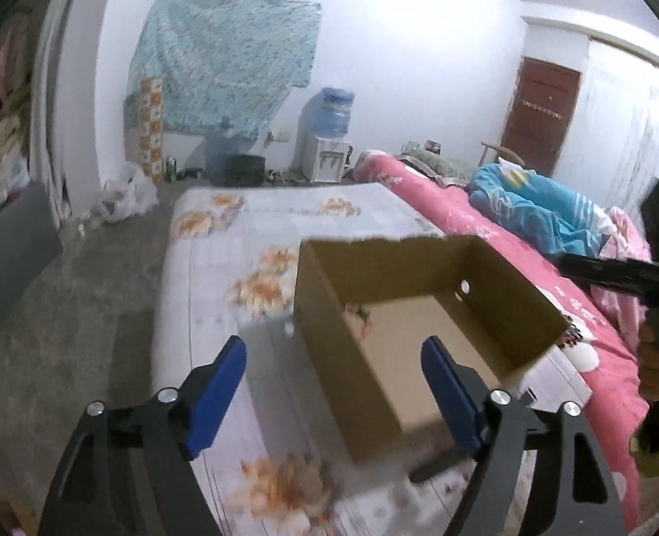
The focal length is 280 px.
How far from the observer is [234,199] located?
61.1 centimetres

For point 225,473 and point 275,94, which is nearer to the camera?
point 225,473

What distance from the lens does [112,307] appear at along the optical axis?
2.639 ft

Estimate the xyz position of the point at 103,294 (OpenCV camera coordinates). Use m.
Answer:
(-0.903, 0.102, 0.834)

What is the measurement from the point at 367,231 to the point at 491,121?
2891 millimetres

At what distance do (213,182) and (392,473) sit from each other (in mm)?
1939

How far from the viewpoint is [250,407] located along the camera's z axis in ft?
0.812

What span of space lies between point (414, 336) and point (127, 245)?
1.340 m

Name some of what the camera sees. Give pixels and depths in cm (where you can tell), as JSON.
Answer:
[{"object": "water dispenser", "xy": [330, 144]}, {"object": "floral sheet", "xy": [250, 256], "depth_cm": 44.7}, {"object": "bracelet", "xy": [361, 317]}, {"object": "blue quilt", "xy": [536, 211], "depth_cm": 65.4}]

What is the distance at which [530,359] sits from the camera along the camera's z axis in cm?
32.3

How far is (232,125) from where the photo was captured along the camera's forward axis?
174.5 cm

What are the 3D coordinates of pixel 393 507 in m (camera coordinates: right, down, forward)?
(0.060, 0.224, 0.183)

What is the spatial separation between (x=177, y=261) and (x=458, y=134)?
284.0 centimetres

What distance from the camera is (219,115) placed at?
1.668 meters

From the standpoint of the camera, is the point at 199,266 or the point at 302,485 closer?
the point at 302,485

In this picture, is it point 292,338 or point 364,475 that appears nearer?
point 364,475

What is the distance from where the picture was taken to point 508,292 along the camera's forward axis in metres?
0.362

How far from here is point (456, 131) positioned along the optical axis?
7.672 feet
